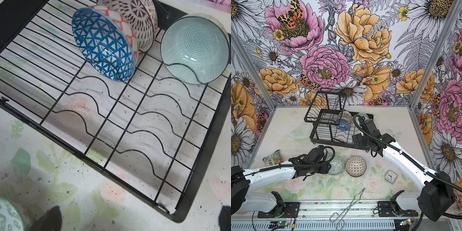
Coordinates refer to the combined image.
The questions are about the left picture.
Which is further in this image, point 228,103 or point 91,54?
point 91,54

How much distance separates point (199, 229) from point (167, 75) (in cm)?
24.8

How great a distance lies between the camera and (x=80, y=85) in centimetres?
32.4

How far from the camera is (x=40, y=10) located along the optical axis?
0.386m

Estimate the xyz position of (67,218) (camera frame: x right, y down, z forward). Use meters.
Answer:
(-0.072, 0.151, 0.258)

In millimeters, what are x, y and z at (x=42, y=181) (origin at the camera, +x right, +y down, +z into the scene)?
(-116, 102, 282)

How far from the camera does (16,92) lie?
33.7 cm

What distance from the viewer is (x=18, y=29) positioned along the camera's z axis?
0.355 metres

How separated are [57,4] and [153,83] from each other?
0.273m

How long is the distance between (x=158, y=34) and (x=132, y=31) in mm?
115

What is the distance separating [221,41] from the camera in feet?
0.719

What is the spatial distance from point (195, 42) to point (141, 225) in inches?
11.49

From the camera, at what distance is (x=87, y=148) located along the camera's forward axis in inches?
10.75

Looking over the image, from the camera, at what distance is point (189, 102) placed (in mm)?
273

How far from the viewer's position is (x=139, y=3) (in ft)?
0.951

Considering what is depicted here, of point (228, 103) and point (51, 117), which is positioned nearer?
point (228, 103)

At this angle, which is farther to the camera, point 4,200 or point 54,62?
point 54,62

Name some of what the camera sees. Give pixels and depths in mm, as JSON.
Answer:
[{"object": "mint bowl", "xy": [194, 46], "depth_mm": 265}, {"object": "blue triangle bowl", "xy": [105, 43], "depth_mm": 310}, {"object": "dark-petalled bowl", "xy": [134, 9], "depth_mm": 303}, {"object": "orange lattice bowl", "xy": [127, 25], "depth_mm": 229}]
